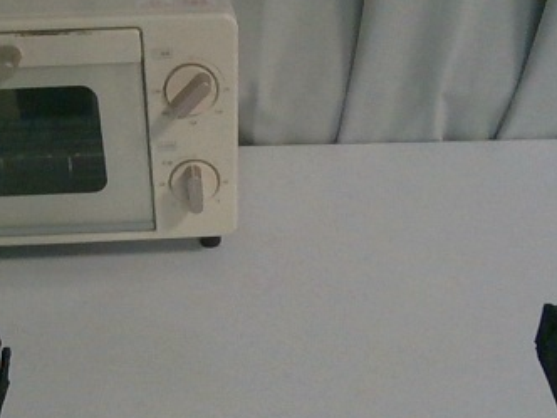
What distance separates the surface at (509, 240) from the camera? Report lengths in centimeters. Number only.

56.0

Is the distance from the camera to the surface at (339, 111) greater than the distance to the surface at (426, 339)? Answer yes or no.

Yes.

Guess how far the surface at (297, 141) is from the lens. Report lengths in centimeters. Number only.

67.1

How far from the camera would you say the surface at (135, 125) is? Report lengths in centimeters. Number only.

43.3

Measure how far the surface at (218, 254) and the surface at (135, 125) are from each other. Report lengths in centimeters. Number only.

13.1

